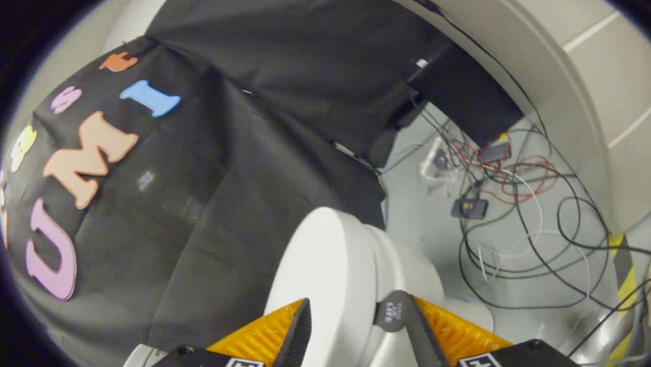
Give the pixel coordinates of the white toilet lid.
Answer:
[326,287]

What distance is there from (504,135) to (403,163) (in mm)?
592

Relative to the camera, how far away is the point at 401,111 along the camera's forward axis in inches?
50.44

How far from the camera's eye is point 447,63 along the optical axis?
1.745 ft

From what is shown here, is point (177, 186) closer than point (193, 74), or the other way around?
point (177, 186)

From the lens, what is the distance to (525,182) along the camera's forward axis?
0.43m

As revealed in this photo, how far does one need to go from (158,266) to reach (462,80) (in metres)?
1.07

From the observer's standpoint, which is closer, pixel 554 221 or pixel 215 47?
pixel 554 221

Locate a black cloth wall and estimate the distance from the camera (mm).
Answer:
(237, 176), 879 mm

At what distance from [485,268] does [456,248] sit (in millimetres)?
131

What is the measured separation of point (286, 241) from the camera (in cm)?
84.7

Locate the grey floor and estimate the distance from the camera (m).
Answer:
(422, 227), 0.768 m

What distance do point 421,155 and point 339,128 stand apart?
17.43 inches

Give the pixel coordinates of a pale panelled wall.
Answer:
[571,57]

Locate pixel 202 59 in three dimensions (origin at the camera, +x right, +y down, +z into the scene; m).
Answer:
(-0.665, -0.749, 0.985)

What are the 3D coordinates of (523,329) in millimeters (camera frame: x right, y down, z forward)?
(362, 306, 254)

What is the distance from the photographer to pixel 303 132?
1148 mm

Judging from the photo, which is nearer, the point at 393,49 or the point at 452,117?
the point at 452,117

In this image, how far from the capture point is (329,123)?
1201mm

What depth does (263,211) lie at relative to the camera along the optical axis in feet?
2.83

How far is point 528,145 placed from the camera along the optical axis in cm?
49.2
